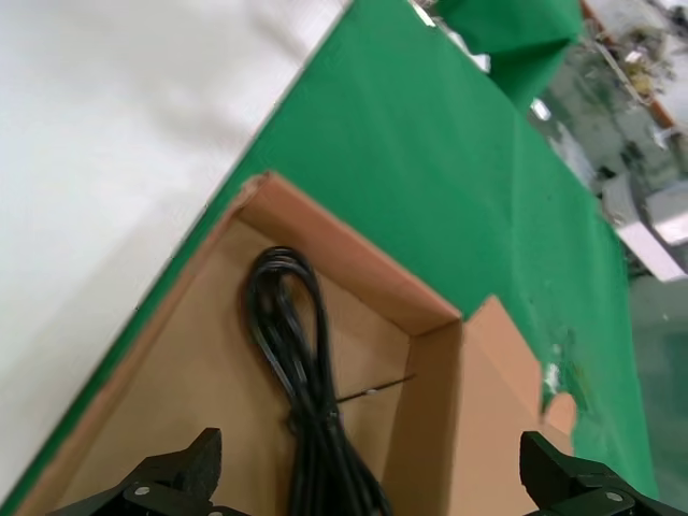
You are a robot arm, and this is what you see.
What's the depth of point column 132, row 197 in this frame (mm)?
Approximately 241 mm.
depth from camera for point column 647, row 247
In mm, please.
Approximately 2486 mm.
Is point column 245, row 167 or point column 337, row 25 the nearer one?
Point column 245, row 167.
